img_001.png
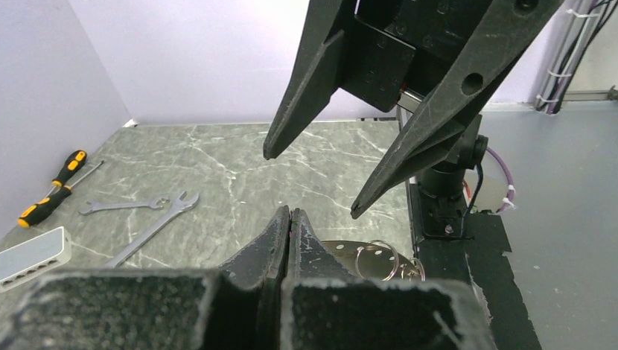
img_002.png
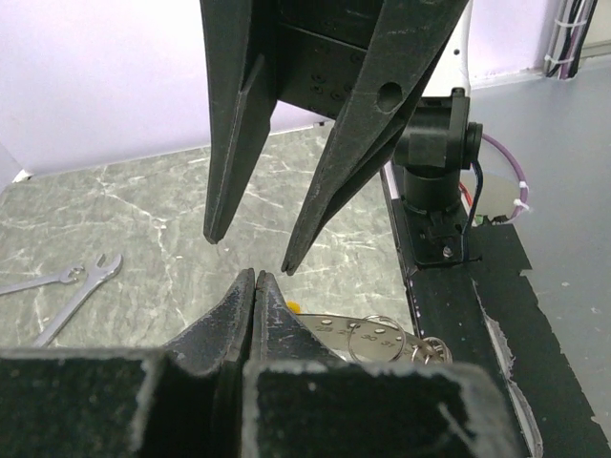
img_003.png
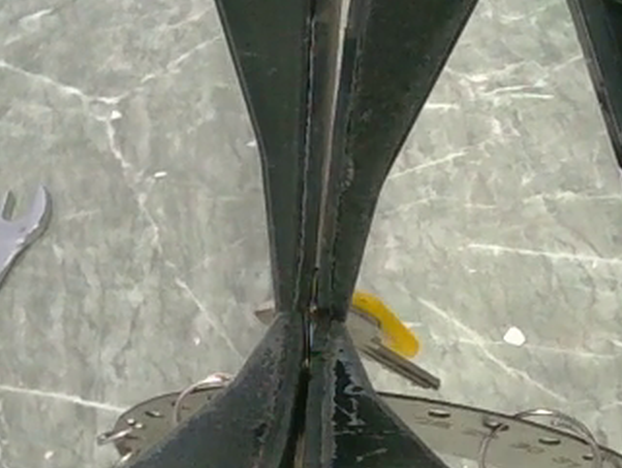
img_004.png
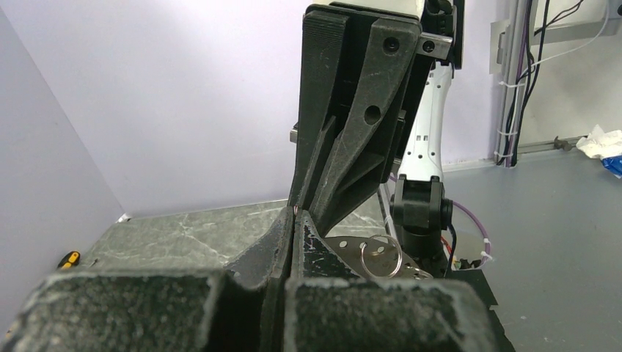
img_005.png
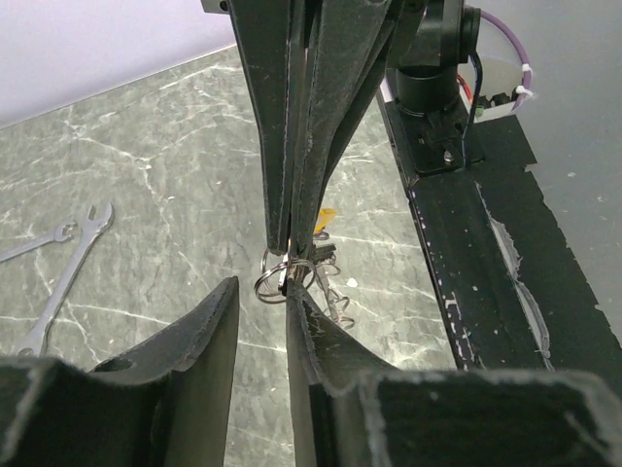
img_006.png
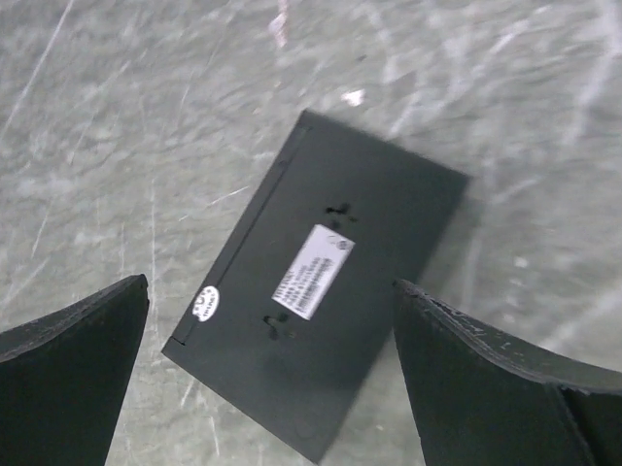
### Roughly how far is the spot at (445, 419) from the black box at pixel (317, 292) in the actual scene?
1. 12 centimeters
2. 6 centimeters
1

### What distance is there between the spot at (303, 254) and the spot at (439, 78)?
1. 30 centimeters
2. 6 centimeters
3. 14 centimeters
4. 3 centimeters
3

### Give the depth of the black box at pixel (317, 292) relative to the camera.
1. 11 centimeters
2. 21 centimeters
2

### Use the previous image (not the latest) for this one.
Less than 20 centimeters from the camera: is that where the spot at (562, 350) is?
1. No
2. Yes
1

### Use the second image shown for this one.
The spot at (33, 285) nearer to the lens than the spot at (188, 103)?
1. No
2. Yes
2

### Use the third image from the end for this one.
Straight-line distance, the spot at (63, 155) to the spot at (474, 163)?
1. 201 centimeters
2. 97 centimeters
2

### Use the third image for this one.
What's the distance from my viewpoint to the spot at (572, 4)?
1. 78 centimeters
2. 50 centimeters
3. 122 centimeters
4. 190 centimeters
2

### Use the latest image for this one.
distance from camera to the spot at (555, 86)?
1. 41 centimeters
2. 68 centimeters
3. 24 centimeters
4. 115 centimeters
3

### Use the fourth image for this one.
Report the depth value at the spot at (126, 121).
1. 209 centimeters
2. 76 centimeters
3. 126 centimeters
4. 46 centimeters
2

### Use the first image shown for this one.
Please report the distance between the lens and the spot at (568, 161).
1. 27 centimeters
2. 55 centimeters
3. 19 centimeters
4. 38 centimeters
2

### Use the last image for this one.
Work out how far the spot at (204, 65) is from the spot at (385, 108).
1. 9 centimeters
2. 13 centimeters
2

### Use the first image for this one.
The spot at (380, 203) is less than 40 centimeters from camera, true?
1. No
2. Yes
1

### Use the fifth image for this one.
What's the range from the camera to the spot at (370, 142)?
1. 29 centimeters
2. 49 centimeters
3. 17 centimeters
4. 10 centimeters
2

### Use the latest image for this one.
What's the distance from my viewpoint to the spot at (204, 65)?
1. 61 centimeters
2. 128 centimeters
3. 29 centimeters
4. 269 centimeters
3

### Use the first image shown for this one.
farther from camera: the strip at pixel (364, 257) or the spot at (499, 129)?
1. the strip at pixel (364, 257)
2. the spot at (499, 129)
2

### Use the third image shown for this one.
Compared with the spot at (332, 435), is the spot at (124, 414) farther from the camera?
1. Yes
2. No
1

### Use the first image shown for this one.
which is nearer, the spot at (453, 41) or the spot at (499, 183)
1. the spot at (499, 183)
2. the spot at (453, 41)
2

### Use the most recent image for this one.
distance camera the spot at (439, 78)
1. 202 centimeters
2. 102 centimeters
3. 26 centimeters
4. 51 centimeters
3

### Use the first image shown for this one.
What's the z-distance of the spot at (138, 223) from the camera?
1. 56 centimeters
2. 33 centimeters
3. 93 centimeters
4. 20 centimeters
1

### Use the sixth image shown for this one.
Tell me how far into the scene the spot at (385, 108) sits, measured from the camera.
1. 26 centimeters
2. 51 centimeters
1

